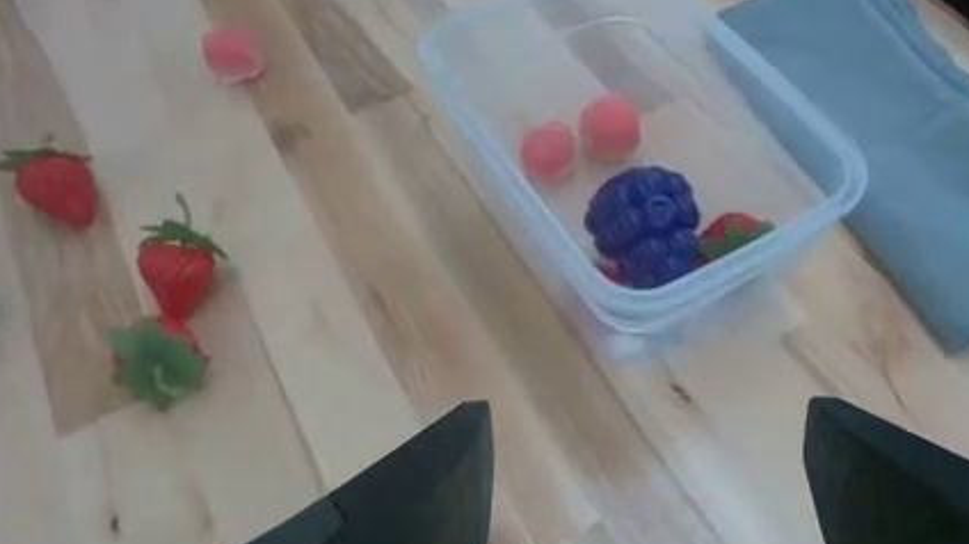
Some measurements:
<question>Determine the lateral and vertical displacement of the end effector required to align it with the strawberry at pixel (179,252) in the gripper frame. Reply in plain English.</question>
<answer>Go 18.9 centimeters left and 4.0 centimeters down.</answer>
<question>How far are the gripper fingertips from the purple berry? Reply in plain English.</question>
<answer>I'd put it at 20.9 centimeters.</answer>
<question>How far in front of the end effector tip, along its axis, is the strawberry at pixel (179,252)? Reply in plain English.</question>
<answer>The strawberry at pixel (179,252) is 21.7 centimeters ahead.</answer>
